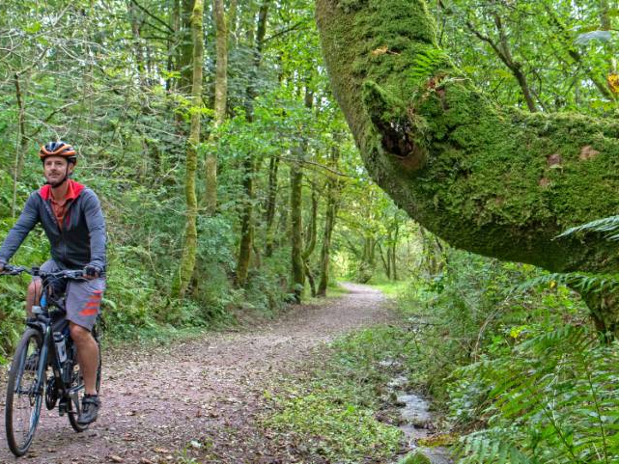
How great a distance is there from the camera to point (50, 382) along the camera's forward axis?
15.8ft

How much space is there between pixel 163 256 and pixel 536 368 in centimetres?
1260

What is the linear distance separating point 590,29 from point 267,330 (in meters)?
13.0

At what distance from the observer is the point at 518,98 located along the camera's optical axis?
769 cm

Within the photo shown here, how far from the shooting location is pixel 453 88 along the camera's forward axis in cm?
275

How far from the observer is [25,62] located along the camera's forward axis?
10.3 metres

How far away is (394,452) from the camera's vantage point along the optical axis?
5739 mm

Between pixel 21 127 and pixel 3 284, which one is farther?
pixel 21 127

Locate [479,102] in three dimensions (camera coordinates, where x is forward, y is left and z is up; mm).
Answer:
(2767, -798, 607)

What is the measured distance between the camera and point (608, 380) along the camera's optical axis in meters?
3.28

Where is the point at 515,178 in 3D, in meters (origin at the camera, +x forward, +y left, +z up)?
(2.54, -0.89, 0.23)

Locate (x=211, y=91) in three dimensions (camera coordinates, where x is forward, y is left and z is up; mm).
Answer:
(18530, 2998, 4352)

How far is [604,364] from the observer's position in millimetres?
3450

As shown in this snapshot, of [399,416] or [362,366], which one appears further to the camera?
[362,366]

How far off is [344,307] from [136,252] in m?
11.2

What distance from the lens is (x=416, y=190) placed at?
2.69 metres

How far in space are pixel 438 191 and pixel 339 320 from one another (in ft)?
51.6

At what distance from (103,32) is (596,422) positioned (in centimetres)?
1177

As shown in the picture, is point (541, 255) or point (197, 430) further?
point (197, 430)

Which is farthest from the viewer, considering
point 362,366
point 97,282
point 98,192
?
point 98,192

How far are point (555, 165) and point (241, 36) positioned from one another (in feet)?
57.8

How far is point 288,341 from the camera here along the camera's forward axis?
13331mm

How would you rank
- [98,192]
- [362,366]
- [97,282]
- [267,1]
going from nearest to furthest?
[97,282] → [362,366] → [98,192] → [267,1]
